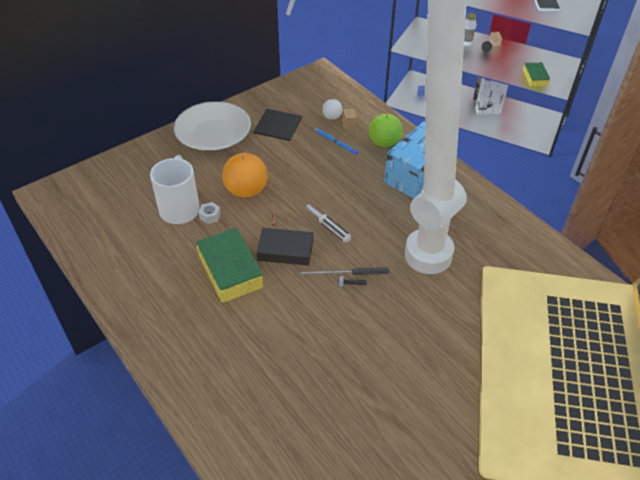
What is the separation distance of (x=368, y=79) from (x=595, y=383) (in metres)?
2.038

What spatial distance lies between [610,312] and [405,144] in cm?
43.7

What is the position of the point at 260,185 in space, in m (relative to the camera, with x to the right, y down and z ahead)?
(-0.104, -0.095, 1.184)

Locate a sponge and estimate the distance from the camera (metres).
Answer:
(229,264), 1.066 metres

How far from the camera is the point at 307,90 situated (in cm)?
143.0

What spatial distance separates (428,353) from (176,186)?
481 millimetres

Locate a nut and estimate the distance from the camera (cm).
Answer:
(208, 209), 118.6 cm

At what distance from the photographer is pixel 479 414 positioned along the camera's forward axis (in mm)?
929

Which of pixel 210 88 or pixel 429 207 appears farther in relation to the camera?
pixel 210 88

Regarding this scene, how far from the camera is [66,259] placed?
1.118m

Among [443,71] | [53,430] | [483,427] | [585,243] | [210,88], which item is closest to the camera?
[443,71]

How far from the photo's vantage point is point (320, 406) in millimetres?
945

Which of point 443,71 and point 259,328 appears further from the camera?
point 259,328

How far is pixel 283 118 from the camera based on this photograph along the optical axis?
135.9cm

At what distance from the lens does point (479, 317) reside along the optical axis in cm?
104.6

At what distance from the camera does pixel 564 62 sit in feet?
8.025

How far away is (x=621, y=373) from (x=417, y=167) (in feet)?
1.490

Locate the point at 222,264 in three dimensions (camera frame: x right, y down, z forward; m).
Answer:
(-0.153, 0.038, 1.065)

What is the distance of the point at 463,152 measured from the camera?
2496 mm
